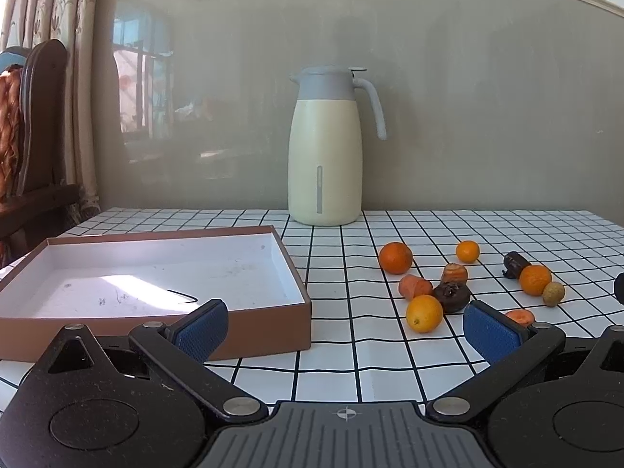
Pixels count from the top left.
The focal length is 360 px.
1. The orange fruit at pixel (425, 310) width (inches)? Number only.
1.4
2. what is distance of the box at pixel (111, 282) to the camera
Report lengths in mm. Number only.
355
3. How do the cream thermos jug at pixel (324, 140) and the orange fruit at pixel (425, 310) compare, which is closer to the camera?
orange fruit
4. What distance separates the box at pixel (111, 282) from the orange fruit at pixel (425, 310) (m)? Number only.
0.352
